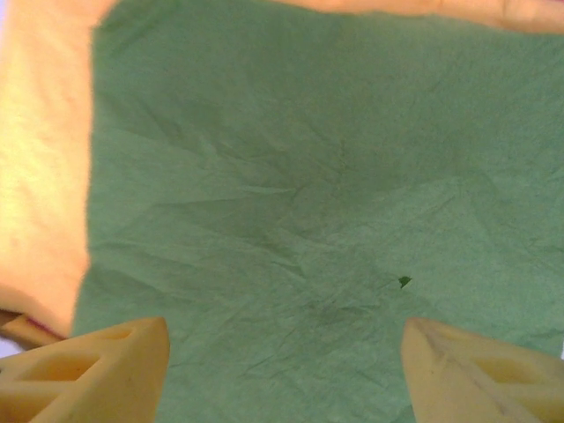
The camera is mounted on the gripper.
<question>Give me the range from the camera to the green napkin at pixel (291, 176). A rough figure will do.</question>
<answer>~0.14 m</answer>
<question>Straight-line distance, the green napkin at pixel (291, 176) to the spot at pixel (419, 107)? A rough figure will do.</question>
<answer>~0.05 m</answer>
<question>In this photo, does the spot at pixel (481, 213) lie less than 0.07 m from the point the shot was taken from? Yes or no?</question>
<answer>no</answer>
<question>how about the spot at pixel (225, 49), is it farther than 0.1 m from the camera
Yes or no?</question>
<answer>yes</answer>
<question>Tell me the distance between the spot at pixel (225, 49) and the spot at pixel (481, 213). A rough figure will do.</question>
<answer>~0.12 m</answer>
<question>need distance the spot at pixel (538, 188) to the spot at pixel (524, 107)
A rough figure will do.</question>
<answer>~0.03 m</answer>
